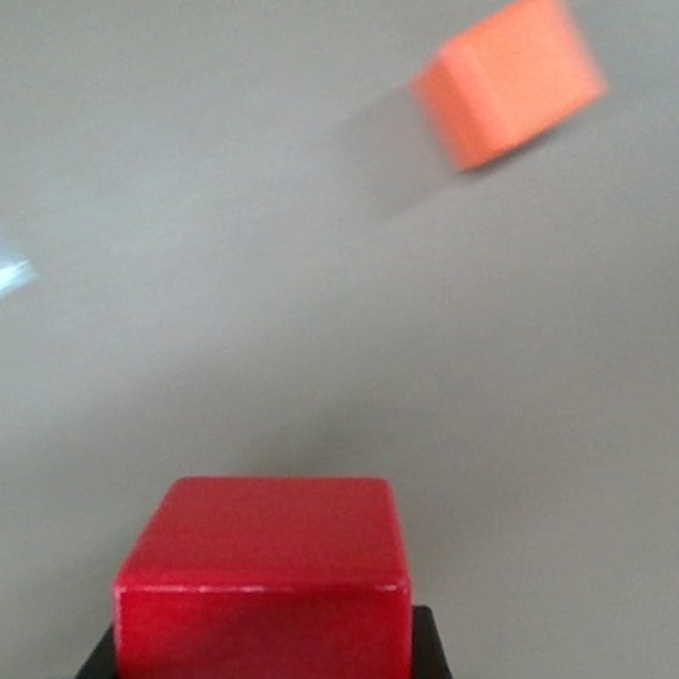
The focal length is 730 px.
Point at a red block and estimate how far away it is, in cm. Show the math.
Pixel: (262, 593)
Opposite edges: (117, 644), (409, 644)
Size in the image = 409 - 117 = 292 px
True size ≈ 4.9 cm
Depth = focal length · true size / size in the image = 730 · 4.9 / 292 = 12.3 cm
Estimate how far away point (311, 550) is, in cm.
12.9
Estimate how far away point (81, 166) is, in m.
0.32
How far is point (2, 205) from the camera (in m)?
0.32
